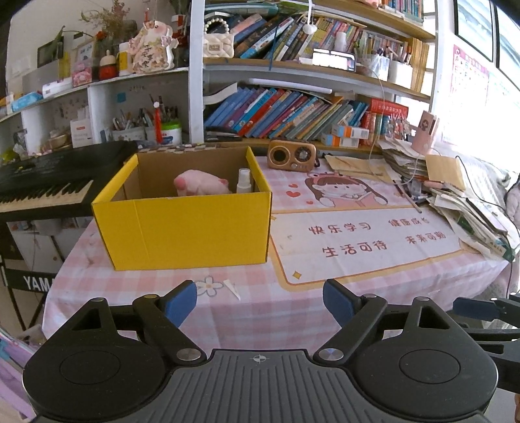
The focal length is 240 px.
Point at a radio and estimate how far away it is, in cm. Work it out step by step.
Location: (284, 155)
Opposite edges: (267, 153), (316, 158)
Size in pixels = √((316 − 267)² + (158 − 153)²) = 49 px
Actual size ≈ 13.7 cm
Distance = focal length × actual size ÷ size in pixels = 240 × 13.7 ÷ 49 = 67.1 cm
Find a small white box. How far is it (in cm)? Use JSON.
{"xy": [80, 128], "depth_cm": 70.0}
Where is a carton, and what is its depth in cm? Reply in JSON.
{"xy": [149, 228], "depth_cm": 29.0}
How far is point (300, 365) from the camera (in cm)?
5.4
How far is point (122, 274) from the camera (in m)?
0.314
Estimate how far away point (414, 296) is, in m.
0.356
